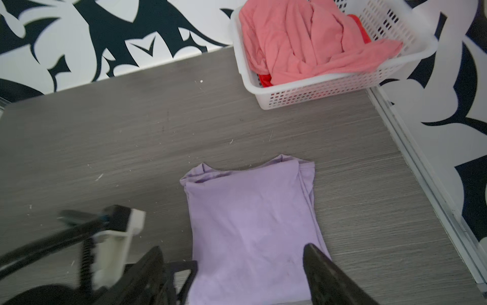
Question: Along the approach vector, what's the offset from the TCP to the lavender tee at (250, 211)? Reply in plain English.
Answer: Only counting the approach direction, the lavender tee at (250, 211) is forward of the fingertip plane by 19.1 centimeters.

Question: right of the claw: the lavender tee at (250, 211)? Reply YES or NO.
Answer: YES

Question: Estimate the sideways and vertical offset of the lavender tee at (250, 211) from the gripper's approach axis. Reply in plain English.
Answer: The in-plane displacement from the gripper axis to the lavender tee at (250, 211) amounts to 3.5 centimeters right and 15.9 centimeters down.

